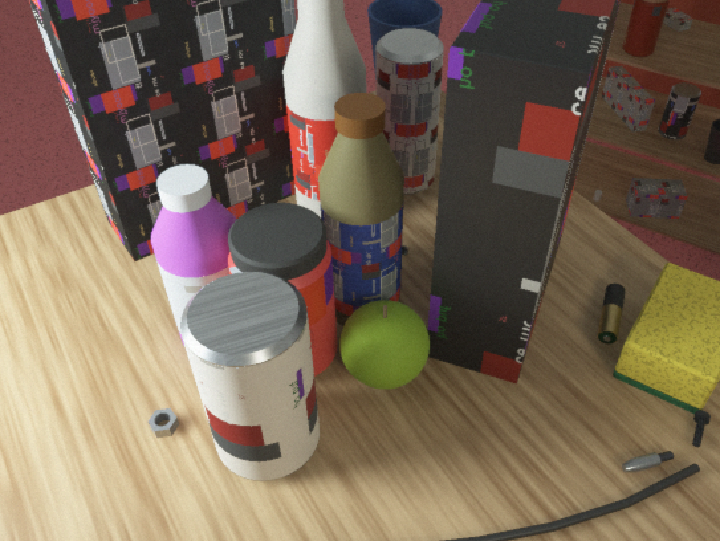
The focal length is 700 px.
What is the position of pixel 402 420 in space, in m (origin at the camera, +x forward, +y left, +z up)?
(0.461, -0.028, -0.099)

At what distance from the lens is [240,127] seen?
0.55m

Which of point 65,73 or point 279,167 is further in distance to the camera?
point 279,167

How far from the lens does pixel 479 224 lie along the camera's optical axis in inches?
15.64

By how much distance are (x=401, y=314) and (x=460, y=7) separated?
250.2 centimetres

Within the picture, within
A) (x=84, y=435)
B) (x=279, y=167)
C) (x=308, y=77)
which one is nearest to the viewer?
(x=84, y=435)

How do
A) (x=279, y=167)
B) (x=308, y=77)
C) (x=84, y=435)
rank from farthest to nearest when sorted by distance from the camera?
(x=279, y=167) → (x=308, y=77) → (x=84, y=435)

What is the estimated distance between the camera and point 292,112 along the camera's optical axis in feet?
1.69

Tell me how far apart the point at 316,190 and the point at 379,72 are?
0.11m

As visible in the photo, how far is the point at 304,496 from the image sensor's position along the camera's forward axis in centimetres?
42.4

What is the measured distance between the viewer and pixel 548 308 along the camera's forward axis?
52.8 centimetres

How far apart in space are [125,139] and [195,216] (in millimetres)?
118

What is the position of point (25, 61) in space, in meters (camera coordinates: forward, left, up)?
(2.446, 1.149, 0.718)

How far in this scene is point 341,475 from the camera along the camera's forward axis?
0.43 metres

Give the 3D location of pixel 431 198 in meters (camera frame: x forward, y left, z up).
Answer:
(0.623, -0.064, 0.064)

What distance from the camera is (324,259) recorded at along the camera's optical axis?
430mm

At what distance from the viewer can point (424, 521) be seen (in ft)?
1.35

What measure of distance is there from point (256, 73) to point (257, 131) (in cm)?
5.0

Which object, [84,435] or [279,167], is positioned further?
[279,167]

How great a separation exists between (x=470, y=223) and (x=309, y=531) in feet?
0.66

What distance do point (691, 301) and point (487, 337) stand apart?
0.15 meters

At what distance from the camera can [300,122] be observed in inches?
20.28
